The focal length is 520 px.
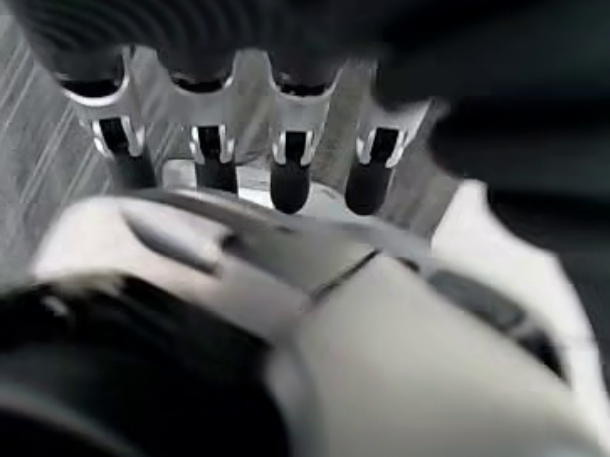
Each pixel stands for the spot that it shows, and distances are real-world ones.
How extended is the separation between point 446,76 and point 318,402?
0.187ft

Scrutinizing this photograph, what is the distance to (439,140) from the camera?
89 millimetres

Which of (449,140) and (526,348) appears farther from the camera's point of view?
(526,348)

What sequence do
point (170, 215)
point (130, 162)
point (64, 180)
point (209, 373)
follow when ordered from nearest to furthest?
point (209, 373) → point (170, 215) → point (130, 162) → point (64, 180)

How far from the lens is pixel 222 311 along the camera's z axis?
0.369 ft

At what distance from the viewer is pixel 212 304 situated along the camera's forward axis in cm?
11.5

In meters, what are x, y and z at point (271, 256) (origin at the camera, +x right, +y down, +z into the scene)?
(-0.008, 0.007, 0.131)

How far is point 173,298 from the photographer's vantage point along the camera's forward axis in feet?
0.38

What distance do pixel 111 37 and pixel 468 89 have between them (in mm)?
55

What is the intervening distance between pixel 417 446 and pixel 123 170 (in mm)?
132

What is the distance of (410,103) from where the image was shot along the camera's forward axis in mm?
77

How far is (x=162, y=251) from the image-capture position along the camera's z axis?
131mm

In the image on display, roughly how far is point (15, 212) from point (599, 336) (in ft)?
2.21

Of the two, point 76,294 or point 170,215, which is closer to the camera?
point 76,294

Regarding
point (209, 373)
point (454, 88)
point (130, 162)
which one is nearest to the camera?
point (454, 88)

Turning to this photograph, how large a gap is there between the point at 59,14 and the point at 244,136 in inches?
23.84

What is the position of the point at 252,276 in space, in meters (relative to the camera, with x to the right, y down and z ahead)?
(-0.012, 0.011, 0.122)

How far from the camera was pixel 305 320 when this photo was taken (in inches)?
4.33

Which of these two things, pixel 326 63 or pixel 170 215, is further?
pixel 170 215

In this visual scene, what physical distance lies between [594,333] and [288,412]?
2.29 inches

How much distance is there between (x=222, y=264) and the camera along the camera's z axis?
0.411 ft

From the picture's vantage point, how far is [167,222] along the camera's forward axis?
0.451ft

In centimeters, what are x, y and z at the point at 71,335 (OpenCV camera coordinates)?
(-4.3, 2.0, 9.4)
